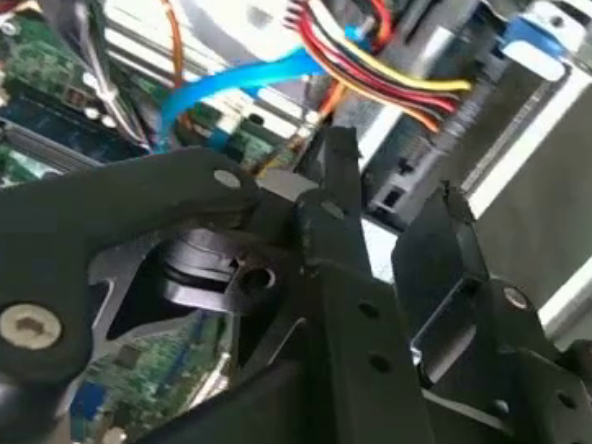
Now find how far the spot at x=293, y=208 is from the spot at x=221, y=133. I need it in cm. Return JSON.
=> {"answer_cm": 18.6}
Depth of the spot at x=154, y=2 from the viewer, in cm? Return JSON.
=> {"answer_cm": 32.0}
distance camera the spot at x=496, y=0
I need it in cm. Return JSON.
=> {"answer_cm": 17.4}
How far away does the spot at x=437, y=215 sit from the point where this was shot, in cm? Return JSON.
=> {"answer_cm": 14.5}
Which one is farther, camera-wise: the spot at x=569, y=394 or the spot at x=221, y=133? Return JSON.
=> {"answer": "spot at x=221, y=133"}
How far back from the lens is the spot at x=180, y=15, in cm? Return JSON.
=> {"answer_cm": 32.9}
